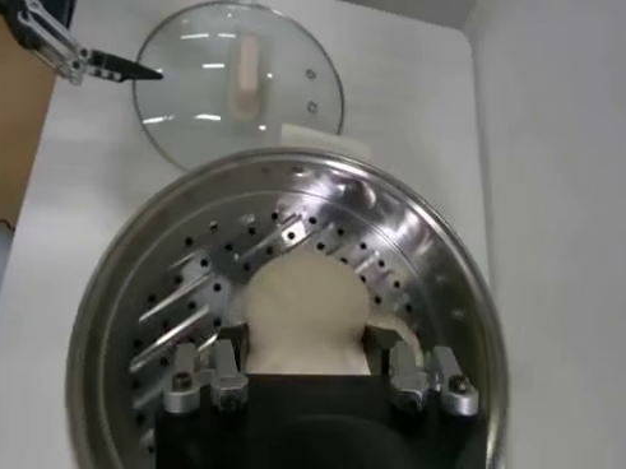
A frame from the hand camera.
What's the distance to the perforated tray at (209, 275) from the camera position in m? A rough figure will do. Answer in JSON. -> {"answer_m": 0.34}
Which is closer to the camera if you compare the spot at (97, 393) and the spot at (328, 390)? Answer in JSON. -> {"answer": "spot at (328, 390)"}
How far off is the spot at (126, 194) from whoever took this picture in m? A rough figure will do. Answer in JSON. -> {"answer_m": 0.49}
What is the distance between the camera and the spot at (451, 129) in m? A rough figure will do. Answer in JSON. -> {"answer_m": 0.65}
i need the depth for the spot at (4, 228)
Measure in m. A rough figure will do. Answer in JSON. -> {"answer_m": 0.97}
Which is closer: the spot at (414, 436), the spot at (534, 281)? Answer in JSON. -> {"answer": "spot at (414, 436)"}
